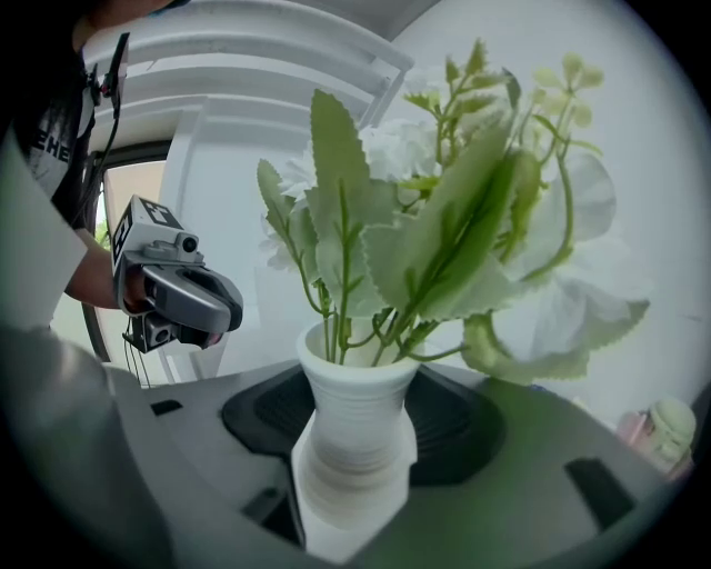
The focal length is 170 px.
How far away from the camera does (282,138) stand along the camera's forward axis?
0.71m

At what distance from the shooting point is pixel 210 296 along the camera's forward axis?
10.7 centimetres

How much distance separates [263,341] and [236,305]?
0.42 metres

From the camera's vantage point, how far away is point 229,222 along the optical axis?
0.66m

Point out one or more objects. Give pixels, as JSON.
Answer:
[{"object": "small ribbed white vase", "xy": [353, 419]}]

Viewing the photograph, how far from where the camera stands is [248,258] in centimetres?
73.5

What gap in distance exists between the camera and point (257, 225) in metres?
0.73

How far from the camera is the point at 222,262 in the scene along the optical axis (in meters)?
0.68

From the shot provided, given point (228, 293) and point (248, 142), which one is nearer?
point (228, 293)

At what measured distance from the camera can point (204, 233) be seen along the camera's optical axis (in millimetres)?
612

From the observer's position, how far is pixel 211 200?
1.973 feet

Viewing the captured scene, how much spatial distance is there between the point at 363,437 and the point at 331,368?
5.2cm

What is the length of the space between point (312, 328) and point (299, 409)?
4.4 centimetres

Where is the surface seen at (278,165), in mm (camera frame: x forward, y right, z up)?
(729, -423, 613)

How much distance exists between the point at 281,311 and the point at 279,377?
1.374 feet

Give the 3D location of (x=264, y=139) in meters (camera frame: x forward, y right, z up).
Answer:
(0.664, -0.500, 0.757)

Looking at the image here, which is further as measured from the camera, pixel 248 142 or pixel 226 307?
pixel 248 142
